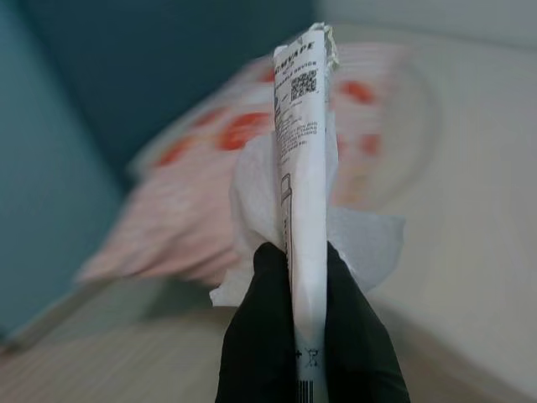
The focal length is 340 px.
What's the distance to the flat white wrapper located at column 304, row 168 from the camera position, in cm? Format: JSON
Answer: {"answer_cm": 8.7}
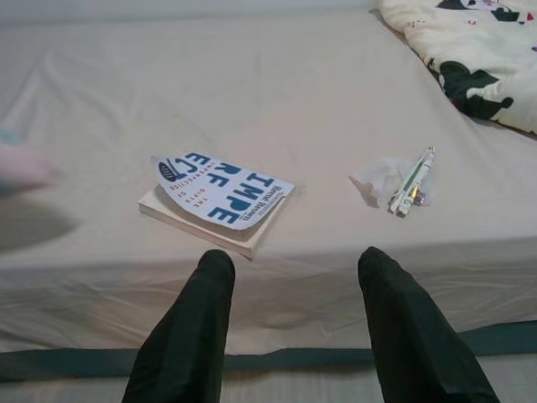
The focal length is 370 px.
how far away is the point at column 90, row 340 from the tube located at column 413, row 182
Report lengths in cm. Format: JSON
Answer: {"answer_cm": 58.3}
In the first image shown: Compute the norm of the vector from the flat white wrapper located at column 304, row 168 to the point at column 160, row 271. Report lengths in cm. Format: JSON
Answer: {"answer_cm": 43.7}
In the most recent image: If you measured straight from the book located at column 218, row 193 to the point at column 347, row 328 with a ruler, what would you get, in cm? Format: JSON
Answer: {"answer_cm": 30.5}
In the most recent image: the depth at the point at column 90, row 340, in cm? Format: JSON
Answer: {"answer_cm": 61.9}
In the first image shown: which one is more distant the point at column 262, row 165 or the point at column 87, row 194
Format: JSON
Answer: {"answer": "point at column 87, row 194"}
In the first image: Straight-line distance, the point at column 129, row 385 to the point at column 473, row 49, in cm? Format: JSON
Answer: {"answer_cm": 120.1}
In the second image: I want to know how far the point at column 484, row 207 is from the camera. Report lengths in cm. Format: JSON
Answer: {"answer_cm": 52.4}
